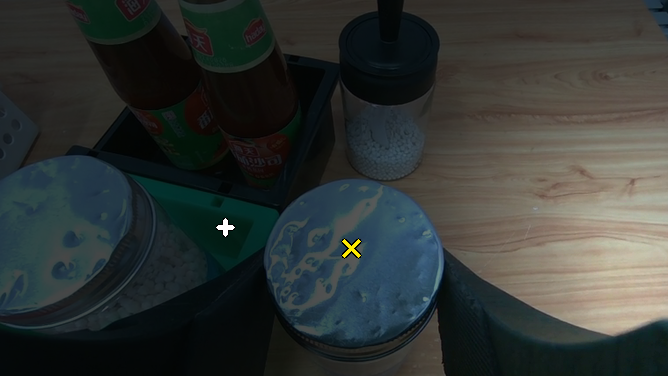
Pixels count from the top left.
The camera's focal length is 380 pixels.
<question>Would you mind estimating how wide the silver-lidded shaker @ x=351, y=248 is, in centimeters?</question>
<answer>5.7 cm wide.</answer>
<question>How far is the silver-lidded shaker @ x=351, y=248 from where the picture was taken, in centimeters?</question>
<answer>The camera is 11.8 cm from the silver-lidded shaker @ x=351, y=248.</answer>
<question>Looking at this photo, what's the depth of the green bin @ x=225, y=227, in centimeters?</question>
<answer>The green bin @ x=225, y=227 sits about 22.1 cm away.</answer>
